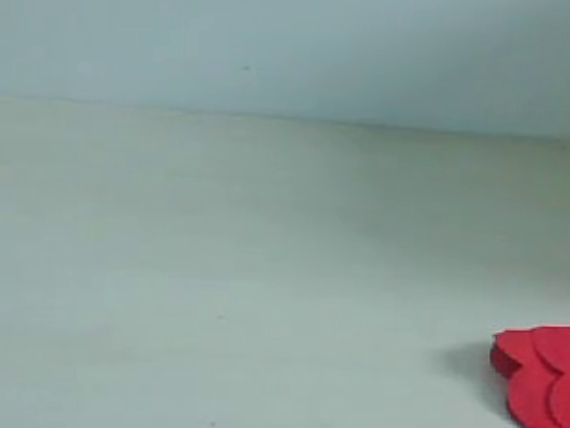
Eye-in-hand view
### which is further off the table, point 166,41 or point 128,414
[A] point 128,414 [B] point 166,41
[B]

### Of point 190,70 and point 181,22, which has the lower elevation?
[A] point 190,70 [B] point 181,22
[A]

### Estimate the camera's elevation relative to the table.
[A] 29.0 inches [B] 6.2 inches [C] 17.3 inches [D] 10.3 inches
[D]

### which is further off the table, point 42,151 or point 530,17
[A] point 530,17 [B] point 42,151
[A]

